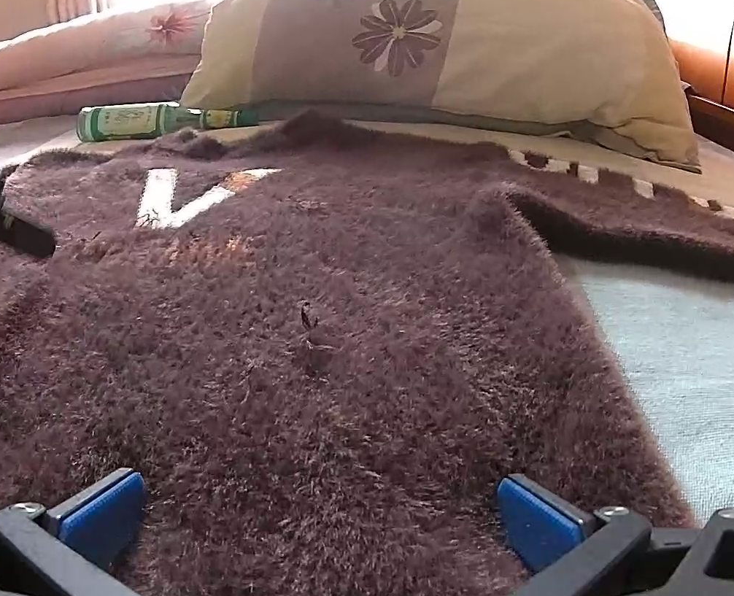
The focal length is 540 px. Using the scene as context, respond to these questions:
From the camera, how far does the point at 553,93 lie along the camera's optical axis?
586 mm

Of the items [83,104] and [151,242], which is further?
[83,104]

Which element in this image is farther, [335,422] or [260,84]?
[260,84]

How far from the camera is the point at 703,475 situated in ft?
0.505

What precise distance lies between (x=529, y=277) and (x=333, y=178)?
18.2 centimetres

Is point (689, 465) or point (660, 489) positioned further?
point (689, 465)

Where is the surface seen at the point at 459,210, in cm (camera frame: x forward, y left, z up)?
(31.2, -5.4, 5.1)

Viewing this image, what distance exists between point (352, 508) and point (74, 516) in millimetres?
70

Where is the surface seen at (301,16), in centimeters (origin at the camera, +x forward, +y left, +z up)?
(61.5, 7.5, 35.6)

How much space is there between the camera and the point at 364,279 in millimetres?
245

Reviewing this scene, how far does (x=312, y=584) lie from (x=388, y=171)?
12.61 inches

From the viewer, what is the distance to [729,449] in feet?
0.536

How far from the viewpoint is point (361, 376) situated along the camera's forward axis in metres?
0.180

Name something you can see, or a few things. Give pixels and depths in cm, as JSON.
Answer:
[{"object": "green bottle", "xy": [144, 121], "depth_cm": 61.1}, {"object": "pink quilt", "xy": [49, 68], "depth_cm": 84.7}, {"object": "fuzzy dark brown sweater", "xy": [312, 330], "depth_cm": 20.3}, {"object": "floral pillow", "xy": [436, 40], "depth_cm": 59.3}]

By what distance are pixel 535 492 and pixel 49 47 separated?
1.087 metres

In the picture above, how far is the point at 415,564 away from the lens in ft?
0.383

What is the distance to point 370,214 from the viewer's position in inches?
12.19

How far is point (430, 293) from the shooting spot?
0.770ft
